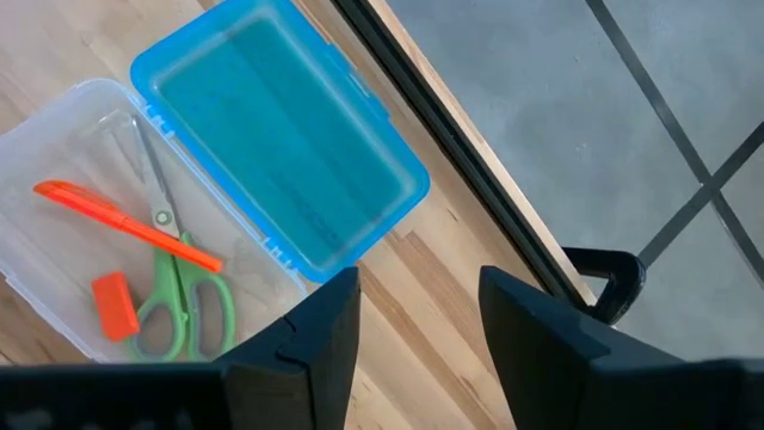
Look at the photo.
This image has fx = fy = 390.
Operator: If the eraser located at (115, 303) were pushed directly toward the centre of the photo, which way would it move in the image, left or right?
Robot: right
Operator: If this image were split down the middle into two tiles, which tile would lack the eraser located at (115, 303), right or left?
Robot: right
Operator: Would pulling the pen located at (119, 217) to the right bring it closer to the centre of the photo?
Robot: yes
